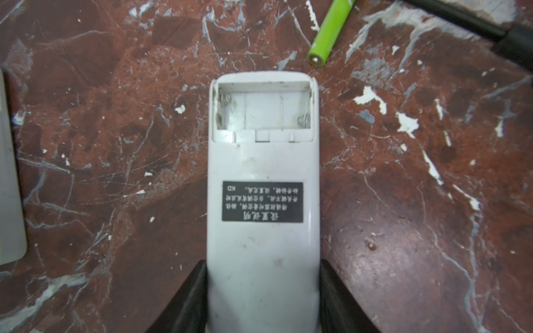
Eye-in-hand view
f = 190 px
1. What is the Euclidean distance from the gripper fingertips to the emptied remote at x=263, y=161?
5.3 centimeters.
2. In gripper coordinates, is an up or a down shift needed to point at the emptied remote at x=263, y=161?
Up.
